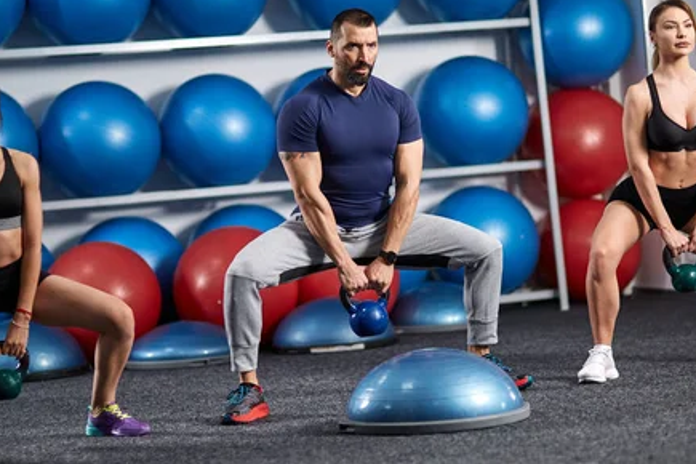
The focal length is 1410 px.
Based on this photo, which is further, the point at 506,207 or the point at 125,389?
the point at 506,207

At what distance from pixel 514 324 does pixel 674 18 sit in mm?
2597

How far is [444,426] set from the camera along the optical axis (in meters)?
4.10

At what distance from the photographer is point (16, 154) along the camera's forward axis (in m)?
4.45

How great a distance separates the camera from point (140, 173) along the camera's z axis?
22.7 feet

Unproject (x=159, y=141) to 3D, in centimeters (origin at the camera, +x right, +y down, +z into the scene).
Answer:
(-94, -45, 699)

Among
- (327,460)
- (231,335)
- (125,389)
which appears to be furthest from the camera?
(125,389)

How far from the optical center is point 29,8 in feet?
22.8

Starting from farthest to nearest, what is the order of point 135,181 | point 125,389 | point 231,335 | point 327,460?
point 135,181 > point 125,389 > point 231,335 > point 327,460

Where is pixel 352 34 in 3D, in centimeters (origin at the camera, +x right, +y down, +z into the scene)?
(2, -65, 459)

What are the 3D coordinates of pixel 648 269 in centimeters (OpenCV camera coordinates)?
(176, 22, 824)

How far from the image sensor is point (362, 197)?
4840 millimetres

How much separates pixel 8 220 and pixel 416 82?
12.9 ft

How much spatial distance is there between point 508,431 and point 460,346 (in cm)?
229

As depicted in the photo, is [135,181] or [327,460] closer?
[327,460]

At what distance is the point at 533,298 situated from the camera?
777cm

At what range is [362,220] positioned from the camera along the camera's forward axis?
484 cm

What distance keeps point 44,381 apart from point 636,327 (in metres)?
2.72

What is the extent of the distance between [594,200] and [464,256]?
3177 mm

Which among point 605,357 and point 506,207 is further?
point 506,207

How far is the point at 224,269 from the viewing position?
6619mm

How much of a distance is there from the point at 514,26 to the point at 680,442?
432cm

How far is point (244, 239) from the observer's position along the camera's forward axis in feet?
22.0
